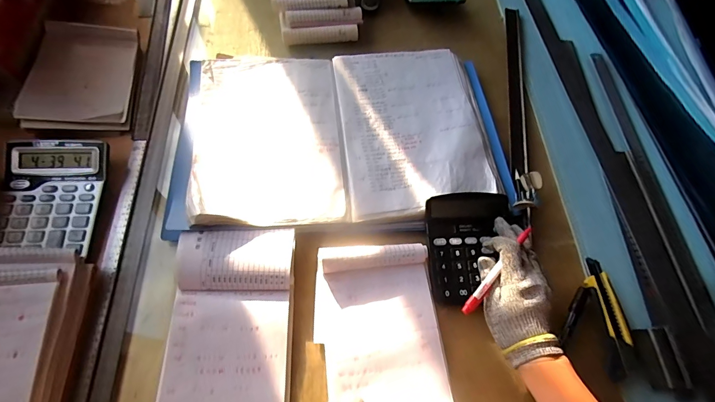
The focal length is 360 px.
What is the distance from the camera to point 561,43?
704mm

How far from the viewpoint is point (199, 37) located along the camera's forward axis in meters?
0.655

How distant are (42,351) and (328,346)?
302 millimetres

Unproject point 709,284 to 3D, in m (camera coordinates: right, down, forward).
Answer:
(0.499, 0.118, 0.510)

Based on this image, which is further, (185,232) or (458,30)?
(458,30)

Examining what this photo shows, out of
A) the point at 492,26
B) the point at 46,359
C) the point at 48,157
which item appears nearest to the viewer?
the point at 46,359

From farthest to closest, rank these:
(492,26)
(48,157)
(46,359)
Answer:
(492,26) > (48,157) > (46,359)

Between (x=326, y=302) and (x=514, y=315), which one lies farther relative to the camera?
(x=326, y=302)

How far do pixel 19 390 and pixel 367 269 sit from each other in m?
0.379

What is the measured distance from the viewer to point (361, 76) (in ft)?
1.968

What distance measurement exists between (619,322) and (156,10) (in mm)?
912

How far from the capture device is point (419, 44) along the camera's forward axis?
27.59 inches

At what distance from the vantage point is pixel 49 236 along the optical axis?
1.533 ft

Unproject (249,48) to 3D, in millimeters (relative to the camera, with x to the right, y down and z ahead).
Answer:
(-194, -275, 647)

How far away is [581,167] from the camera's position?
578mm

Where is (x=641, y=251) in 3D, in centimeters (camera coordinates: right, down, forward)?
(41.2, 7.3, 52.2)

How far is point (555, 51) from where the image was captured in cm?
68.6

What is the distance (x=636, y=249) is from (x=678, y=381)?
0.173 m

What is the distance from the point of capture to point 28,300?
400 mm

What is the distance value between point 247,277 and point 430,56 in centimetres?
46.7

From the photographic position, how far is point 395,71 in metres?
0.605

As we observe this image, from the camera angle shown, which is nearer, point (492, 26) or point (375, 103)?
point (375, 103)

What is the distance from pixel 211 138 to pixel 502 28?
1.915 ft
